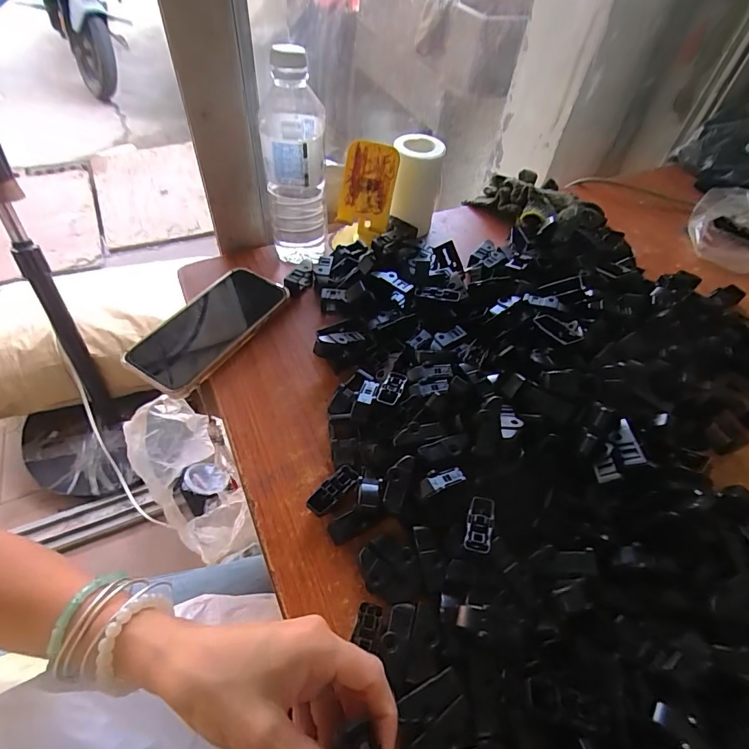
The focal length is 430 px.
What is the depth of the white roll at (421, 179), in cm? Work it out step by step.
Opposite edges: (423, 133), (418, 237)
True size ≈ 13.3 cm
Size in the image = √((423 - 418)² + (237 - 133)²) = 104 px
Distance from the camera = focal length · true size / size in the image = 430 · 13.3 / 104 = 55.0 cm
